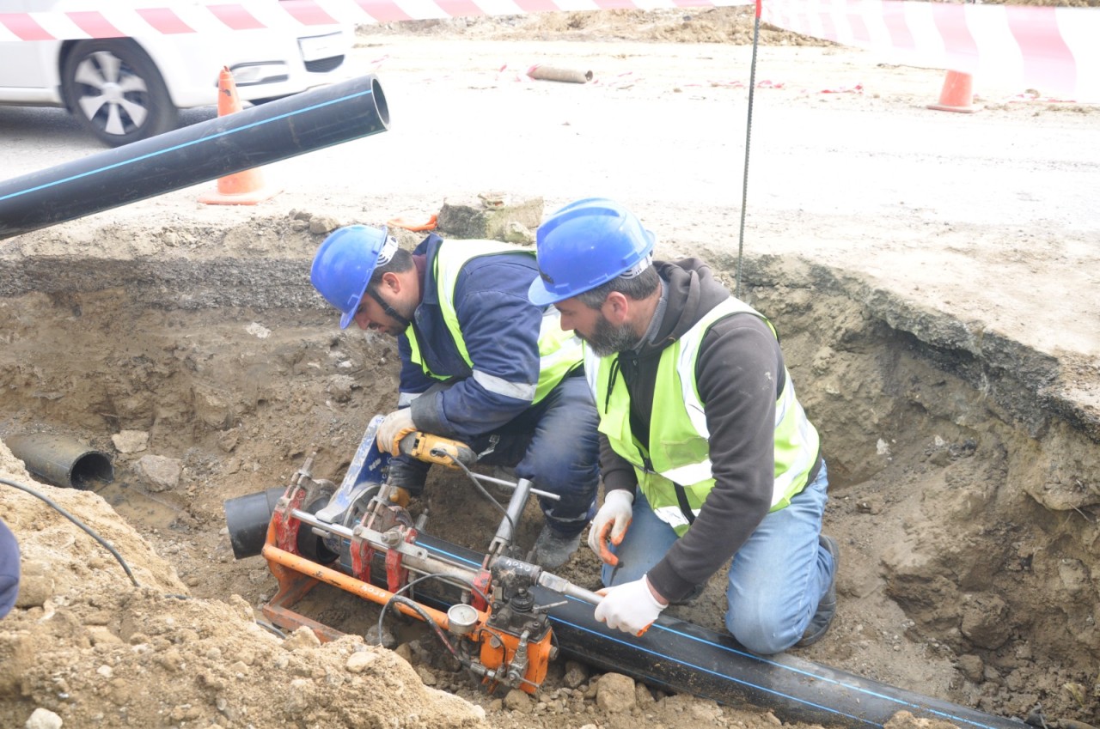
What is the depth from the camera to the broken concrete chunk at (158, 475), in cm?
455.1
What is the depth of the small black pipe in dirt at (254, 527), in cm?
358.4
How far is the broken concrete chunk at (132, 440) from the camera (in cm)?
476.6
